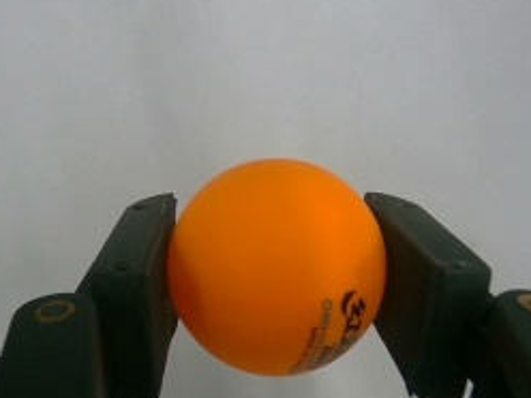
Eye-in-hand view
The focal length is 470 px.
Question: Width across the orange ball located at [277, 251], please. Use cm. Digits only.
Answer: 4.2

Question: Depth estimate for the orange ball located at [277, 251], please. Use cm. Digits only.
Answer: 8.2

